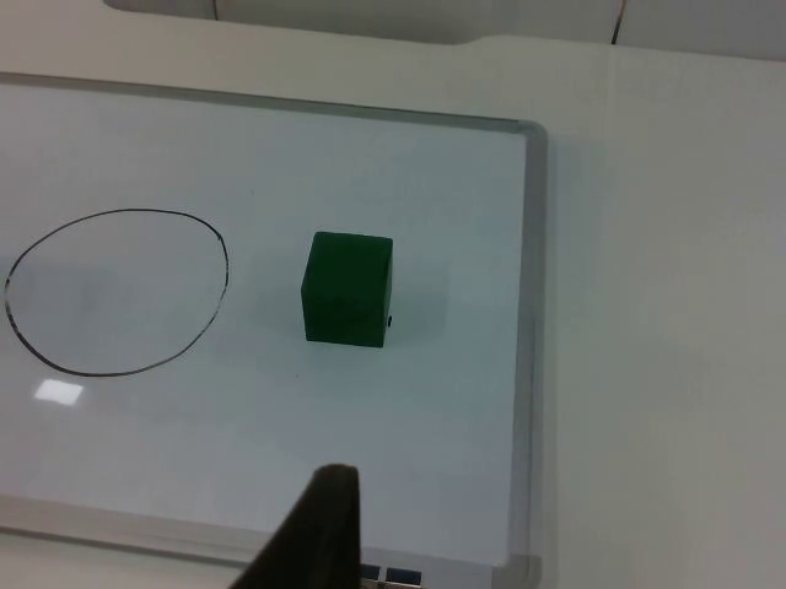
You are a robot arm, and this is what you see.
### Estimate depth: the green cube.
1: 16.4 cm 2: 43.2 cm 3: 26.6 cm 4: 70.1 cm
2: 43.2 cm

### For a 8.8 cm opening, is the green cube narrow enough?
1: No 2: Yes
2: Yes

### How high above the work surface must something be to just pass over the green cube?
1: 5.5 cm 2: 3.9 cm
1: 5.5 cm

